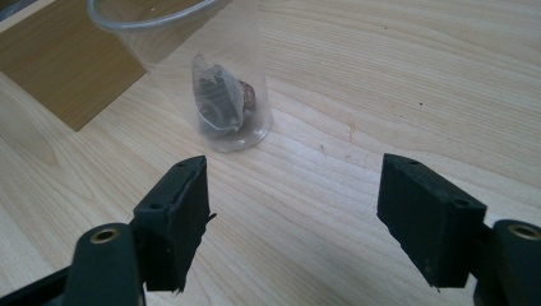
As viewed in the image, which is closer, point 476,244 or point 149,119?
point 476,244

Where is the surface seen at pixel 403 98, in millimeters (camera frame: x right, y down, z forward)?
(84, -34, 174)

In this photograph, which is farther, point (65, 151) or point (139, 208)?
point (65, 151)

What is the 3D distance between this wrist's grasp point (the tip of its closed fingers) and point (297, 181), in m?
0.04

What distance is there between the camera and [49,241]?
160 mm

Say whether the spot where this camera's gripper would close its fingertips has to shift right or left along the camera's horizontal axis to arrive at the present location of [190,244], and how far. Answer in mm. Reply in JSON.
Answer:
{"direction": "left", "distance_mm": 31}

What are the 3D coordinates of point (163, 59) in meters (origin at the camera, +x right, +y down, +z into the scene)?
(-0.041, -0.037, 0.108)

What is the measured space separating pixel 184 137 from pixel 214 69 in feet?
0.27

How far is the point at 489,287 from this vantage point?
0.201 ft

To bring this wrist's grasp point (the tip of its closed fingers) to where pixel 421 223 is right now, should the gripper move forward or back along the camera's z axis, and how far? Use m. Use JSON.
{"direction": "back", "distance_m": 0.038}

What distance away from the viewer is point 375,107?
0.17 m

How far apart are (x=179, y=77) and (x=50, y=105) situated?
0.13m

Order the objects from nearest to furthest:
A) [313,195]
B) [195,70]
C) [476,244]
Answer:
[476,244] → [195,70] → [313,195]

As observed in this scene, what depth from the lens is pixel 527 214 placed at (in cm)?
12.5

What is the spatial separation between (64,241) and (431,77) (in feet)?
0.81

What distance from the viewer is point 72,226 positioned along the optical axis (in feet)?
0.53

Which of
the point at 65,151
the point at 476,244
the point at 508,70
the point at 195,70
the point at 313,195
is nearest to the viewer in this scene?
the point at 476,244

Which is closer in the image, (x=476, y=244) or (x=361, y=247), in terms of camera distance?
(x=476, y=244)

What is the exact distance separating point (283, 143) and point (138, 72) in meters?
0.14

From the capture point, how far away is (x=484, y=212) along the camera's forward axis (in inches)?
2.48

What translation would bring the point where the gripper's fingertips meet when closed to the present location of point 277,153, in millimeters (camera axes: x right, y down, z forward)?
(-4, -6, 55)

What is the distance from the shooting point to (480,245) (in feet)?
0.21

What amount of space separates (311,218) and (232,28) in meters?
0.10

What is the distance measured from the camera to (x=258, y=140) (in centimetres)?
17.3

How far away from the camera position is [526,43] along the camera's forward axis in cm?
18.0

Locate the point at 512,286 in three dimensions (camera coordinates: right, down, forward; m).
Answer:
(0.044, 0.024, 0.051)

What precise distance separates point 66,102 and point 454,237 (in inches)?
9.25
